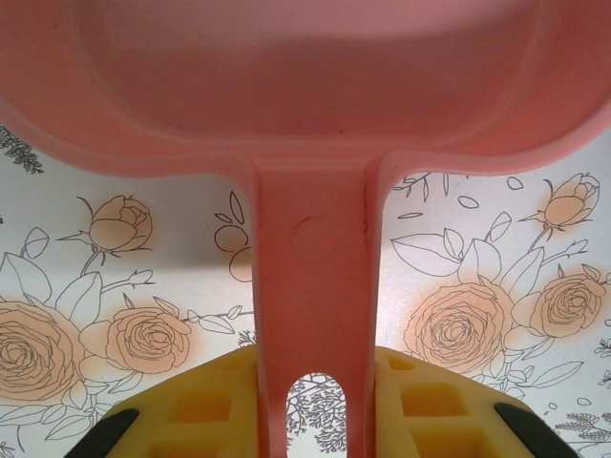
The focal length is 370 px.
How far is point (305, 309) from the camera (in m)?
0.08
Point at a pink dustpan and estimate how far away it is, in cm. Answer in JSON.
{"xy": [312, 102], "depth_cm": 10.0}
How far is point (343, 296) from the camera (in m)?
0.08
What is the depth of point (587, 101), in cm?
7.7
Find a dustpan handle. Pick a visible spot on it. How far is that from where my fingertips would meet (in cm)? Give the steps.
Where the fingertips would meet: pixel (315, 365), depth ≈ 9.4 cm
Dustpan handle: pixel (317, 212), depth ≈ 7.3 cm
Forward = object depth − fingertip depth = 7.3 − 9.4 = -2.1 cm
Right of the fingertips ≈ 0.0 cm
Down from the fingertips ≈ -3.8 cm
Distance = √(forward² + right² + down²) = √((-2.1)² + 0.0² + (-3.8)²) = 4.3 cm
